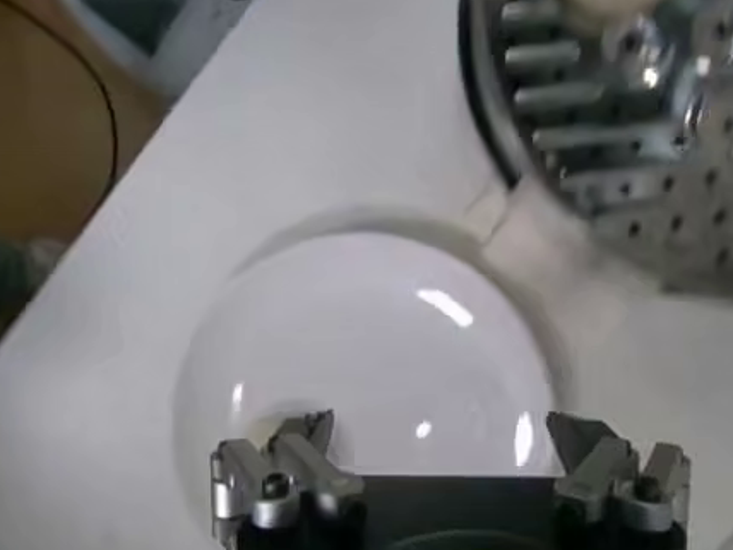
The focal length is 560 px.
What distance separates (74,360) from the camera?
1.631ft

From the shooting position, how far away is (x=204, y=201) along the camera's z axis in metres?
0.482

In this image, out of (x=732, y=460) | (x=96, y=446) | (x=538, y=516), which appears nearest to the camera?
(x=538, y=516)

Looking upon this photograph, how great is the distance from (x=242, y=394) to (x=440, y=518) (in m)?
0.357

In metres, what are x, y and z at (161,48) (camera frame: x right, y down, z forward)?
(-0.353, -0.393, 1.016)

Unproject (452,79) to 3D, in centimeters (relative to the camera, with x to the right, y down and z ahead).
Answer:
(7.2, -16.0, 45.9)

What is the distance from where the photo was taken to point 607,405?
17.92 inches

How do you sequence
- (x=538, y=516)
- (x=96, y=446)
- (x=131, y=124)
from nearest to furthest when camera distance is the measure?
(x=538, y=516) → (x=96, y=446) → (x=131, y=124)

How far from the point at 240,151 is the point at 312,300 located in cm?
13.8

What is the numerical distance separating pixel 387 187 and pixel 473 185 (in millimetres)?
71

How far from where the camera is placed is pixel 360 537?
0.139 meters

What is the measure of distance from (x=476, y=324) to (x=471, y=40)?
24.7 cm

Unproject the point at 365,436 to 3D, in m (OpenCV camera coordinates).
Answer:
(0.000, 0.136, 0.472)

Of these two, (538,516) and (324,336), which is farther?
(324,336)

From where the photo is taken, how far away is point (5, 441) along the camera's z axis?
0.505 m

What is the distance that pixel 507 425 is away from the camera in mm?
452

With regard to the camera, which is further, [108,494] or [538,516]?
[108,494]

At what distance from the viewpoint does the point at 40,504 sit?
505 mm

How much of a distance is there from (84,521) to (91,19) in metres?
0.859

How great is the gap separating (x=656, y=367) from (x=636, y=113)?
240mm

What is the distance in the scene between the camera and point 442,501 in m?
0.150

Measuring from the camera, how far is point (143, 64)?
3.361 ft

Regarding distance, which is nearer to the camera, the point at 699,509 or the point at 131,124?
the point at 699,509
